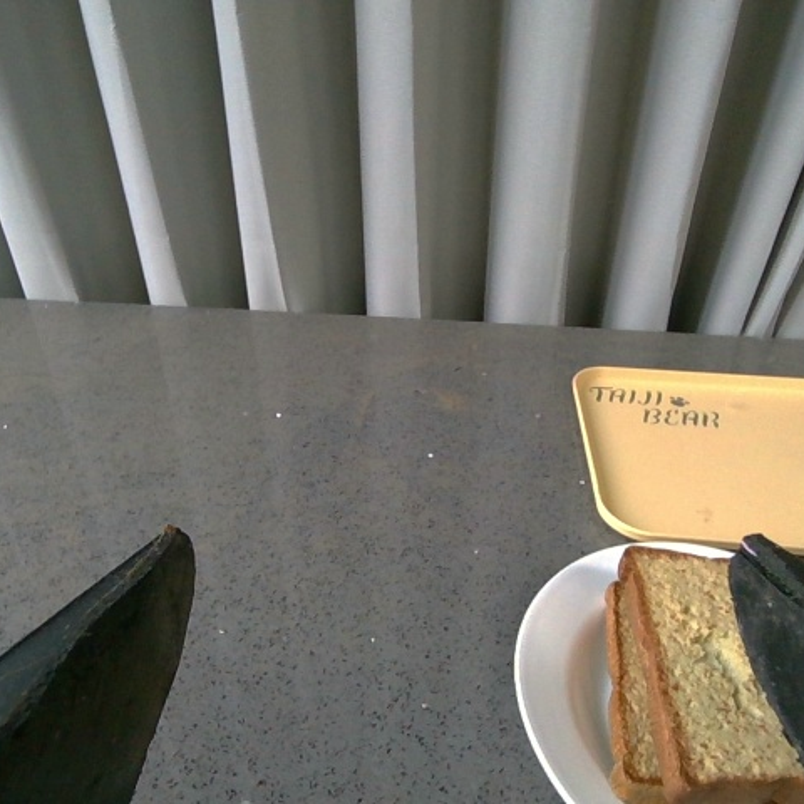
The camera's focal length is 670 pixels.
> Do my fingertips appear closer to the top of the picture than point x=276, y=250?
No.
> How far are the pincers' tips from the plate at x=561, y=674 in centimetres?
Approximately 26.4 centimetres.
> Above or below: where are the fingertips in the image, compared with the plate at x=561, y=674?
Above.
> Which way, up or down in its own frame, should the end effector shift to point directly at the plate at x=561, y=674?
Down.
